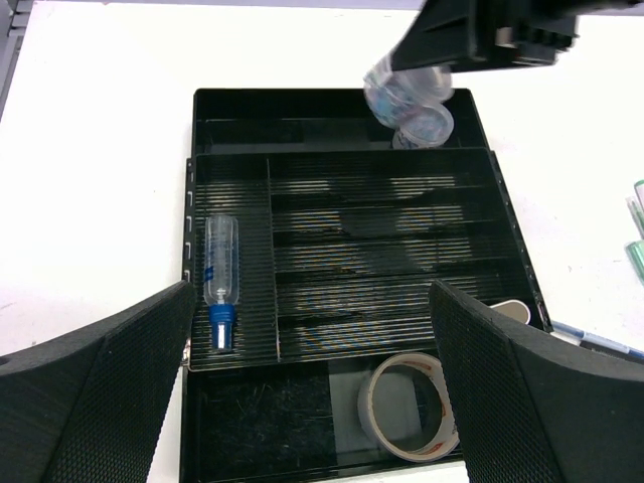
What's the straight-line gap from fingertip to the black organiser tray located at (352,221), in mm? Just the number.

283

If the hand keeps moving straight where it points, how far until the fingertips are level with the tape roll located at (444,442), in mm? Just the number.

11

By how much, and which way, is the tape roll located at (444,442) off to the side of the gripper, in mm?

right by 104

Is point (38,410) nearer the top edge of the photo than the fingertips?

no

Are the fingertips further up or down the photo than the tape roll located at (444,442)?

up

